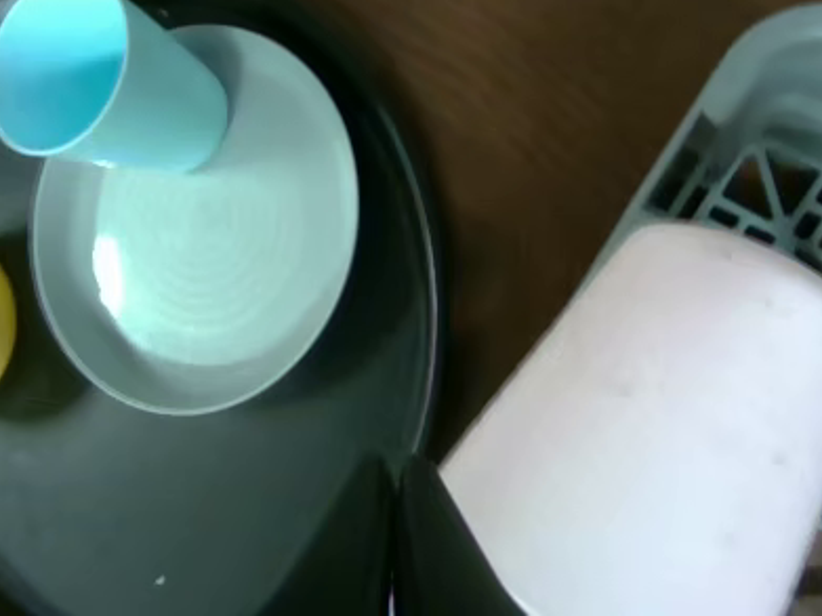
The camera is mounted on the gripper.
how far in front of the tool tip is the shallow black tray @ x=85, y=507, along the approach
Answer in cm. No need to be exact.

That'd be 19 centimeters.

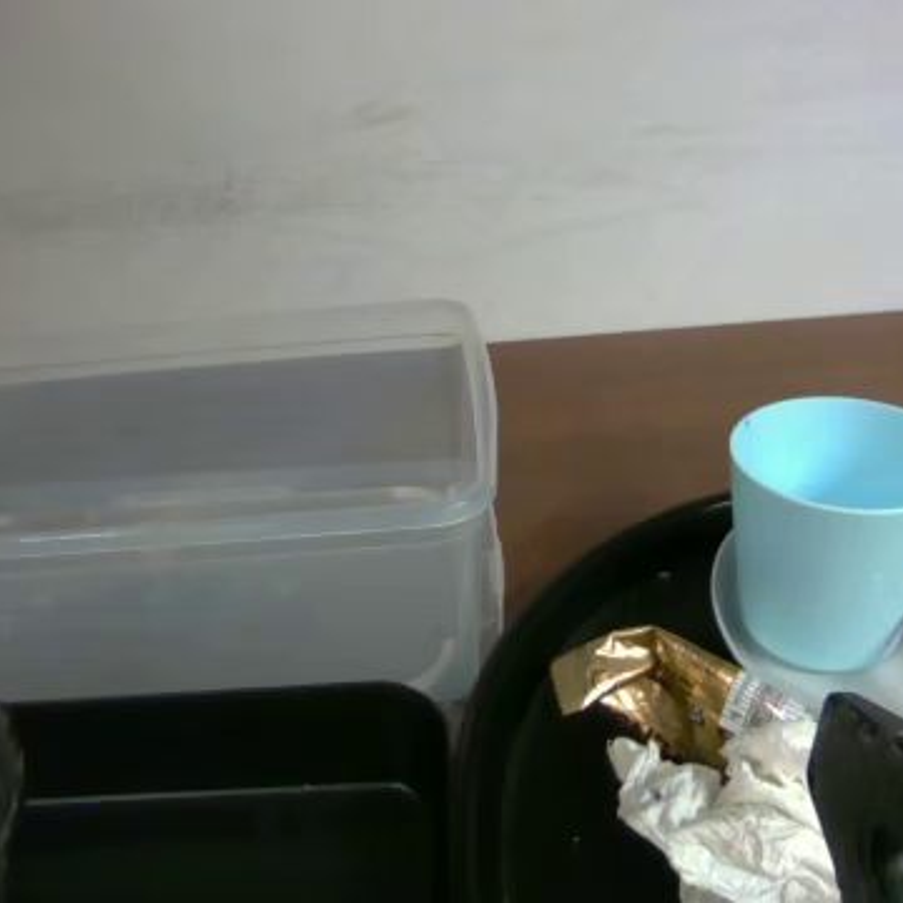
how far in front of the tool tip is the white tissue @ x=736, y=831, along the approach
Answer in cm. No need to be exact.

That'd be 7 centimeters.

